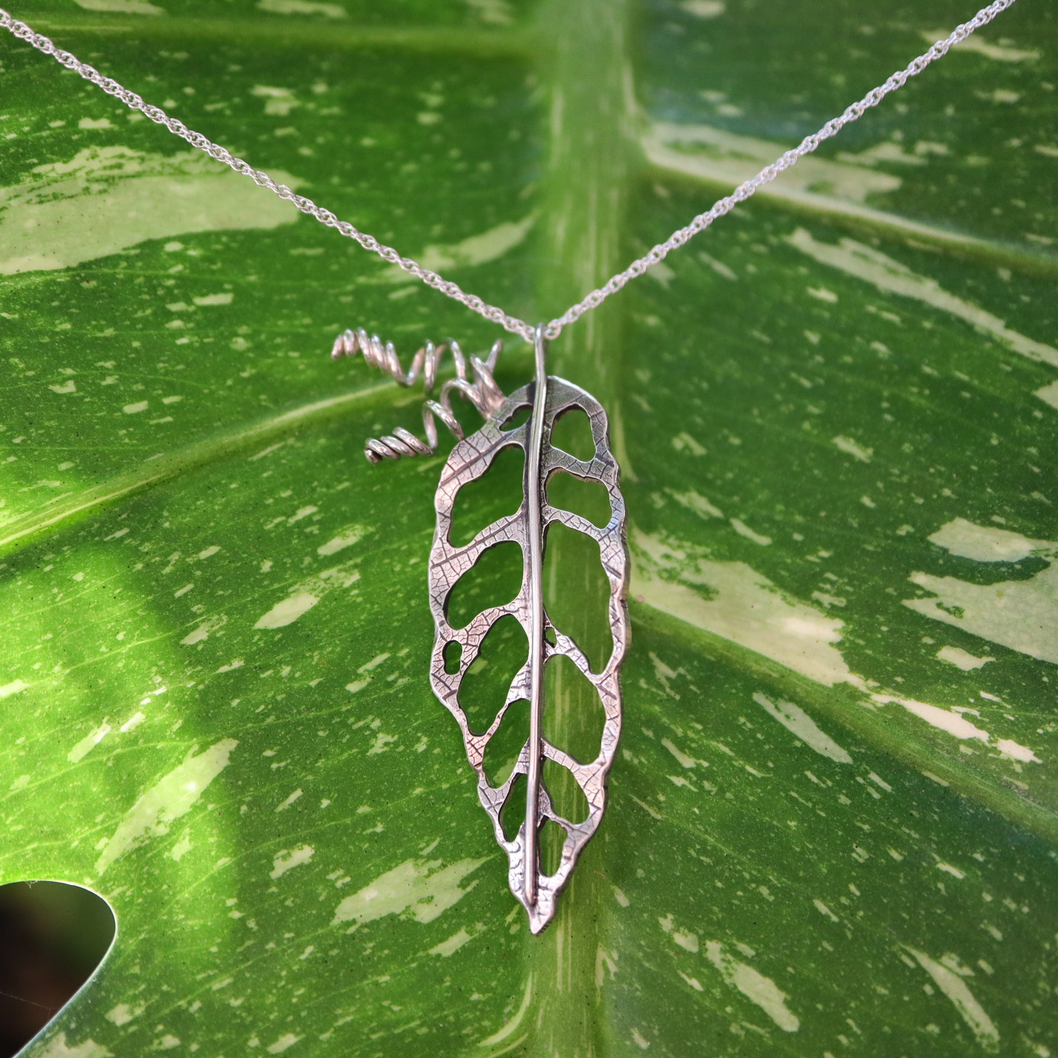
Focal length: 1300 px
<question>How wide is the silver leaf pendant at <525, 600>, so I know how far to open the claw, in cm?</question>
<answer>Just about 1.8 cm.</answer>
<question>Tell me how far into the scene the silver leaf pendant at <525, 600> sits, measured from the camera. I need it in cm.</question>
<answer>Looks like 11.8 cm.</answer>
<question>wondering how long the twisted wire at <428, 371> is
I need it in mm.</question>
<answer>17 mm or so.</answer>
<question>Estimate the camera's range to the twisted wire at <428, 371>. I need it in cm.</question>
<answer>12.5 cm from the camera.</answer>
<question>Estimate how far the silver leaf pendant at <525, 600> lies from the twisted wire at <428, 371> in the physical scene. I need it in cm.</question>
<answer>Roughly 2.5 cm in a straight line.</answer>
